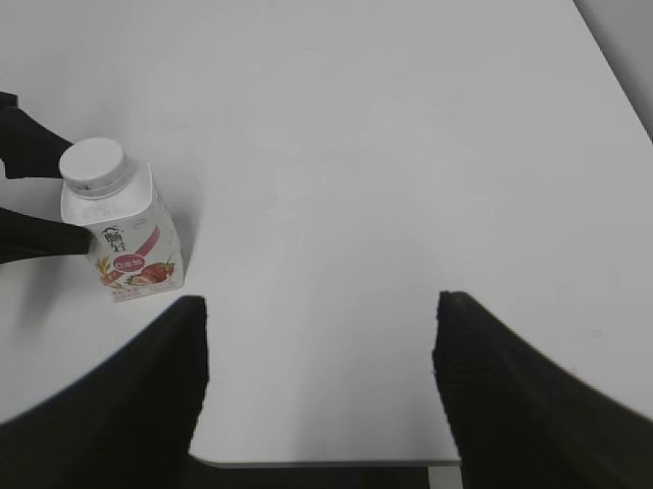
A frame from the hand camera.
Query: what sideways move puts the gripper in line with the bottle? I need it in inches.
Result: 5.0 in to the left or so.
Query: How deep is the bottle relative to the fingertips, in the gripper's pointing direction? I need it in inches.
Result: Around 7.8 in to go.
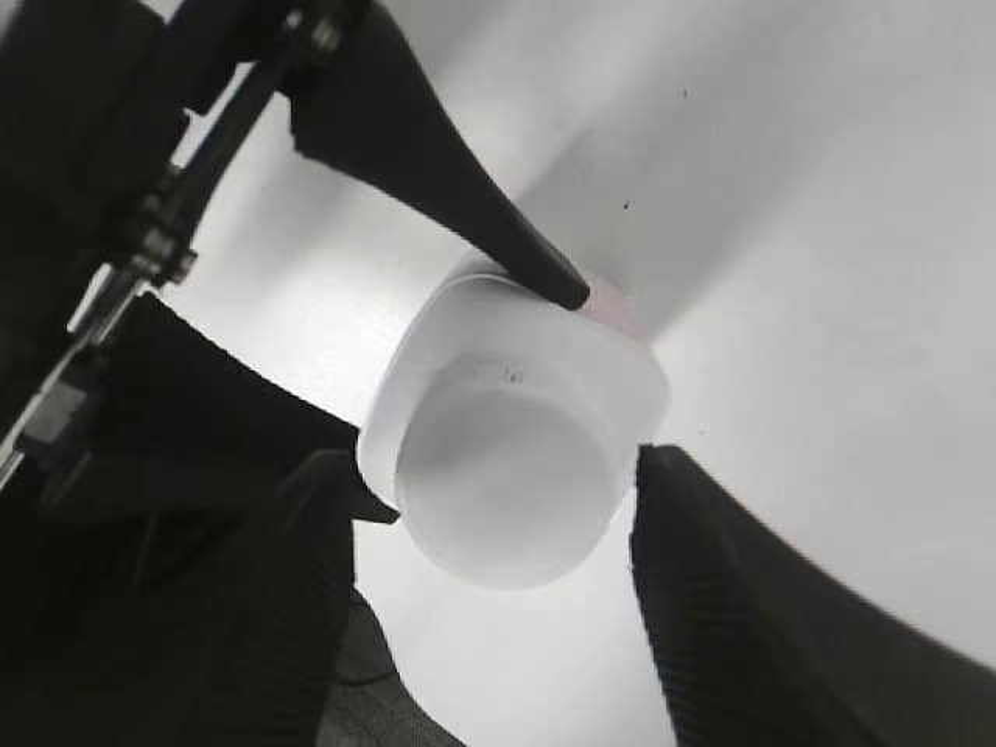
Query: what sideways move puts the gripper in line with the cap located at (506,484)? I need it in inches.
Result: 0.1 in to the right or so.
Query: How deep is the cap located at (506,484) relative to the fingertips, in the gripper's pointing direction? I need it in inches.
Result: Around 0.4 in to go.
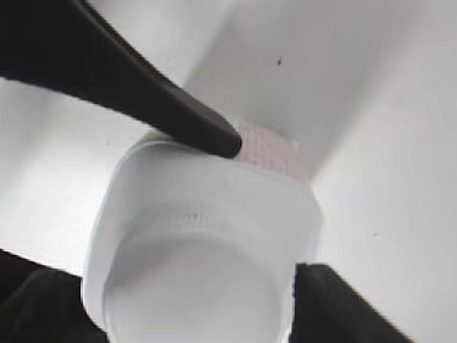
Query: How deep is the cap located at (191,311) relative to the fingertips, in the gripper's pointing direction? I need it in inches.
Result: Around 0.3 in to go.
